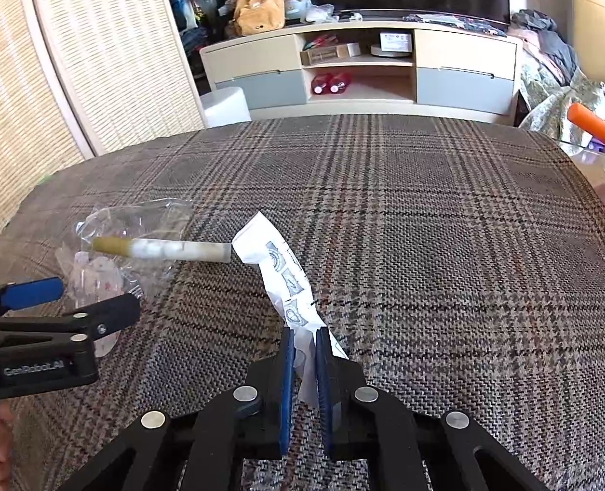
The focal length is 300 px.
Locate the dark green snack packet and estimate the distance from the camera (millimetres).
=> no dark green snack packet in this image
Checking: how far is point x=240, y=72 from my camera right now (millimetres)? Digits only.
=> 1232
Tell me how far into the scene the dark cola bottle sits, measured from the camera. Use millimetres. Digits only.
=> no dark cola bottle in this image
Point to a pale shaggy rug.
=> no pale shaggy rug visible
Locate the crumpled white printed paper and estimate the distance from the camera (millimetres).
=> x=280, y=271, 136 mm
